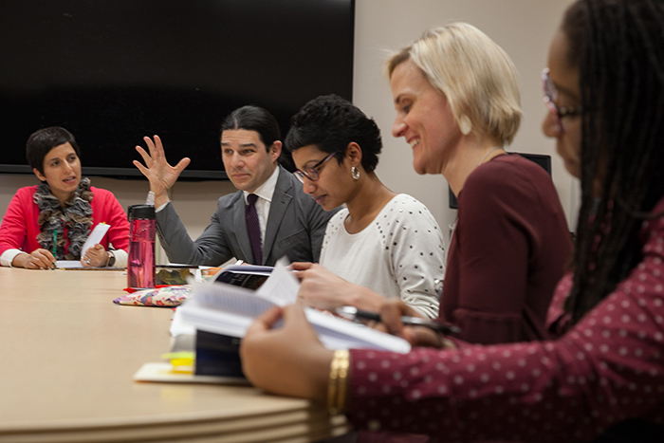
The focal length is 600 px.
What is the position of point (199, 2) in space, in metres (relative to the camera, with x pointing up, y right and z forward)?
(1.37, -0.83, 3.76)

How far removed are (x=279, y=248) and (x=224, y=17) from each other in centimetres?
200

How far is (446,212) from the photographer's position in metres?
4.26

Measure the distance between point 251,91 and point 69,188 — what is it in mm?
1347

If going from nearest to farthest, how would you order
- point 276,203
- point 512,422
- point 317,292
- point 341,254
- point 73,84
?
point 512,422, point 317,292, point 341,254, point 276,203, point 73,84

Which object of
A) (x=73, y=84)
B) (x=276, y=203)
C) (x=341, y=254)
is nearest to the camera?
(x=341, y=254)

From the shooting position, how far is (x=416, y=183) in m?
4.21

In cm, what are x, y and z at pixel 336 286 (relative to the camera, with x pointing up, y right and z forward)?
(-11, 1, 104)

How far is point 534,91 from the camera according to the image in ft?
14.5

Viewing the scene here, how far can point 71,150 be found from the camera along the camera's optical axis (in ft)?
10.1

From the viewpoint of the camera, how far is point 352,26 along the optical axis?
402 centimetres

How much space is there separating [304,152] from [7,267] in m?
1.45

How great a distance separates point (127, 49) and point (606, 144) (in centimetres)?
349

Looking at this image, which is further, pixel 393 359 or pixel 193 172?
pixel 193 172

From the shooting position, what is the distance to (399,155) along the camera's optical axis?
13.7 feet

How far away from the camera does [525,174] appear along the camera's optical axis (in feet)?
3.28

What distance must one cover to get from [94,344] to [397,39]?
11.8ft

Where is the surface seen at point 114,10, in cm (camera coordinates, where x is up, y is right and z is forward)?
(127, -131, 363)

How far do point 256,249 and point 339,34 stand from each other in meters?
2.02

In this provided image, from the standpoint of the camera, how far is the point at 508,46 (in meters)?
4.39

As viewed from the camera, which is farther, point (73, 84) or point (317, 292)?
point (73, 84)

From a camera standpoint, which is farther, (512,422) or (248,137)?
(248,137)

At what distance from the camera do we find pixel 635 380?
59 centimetres
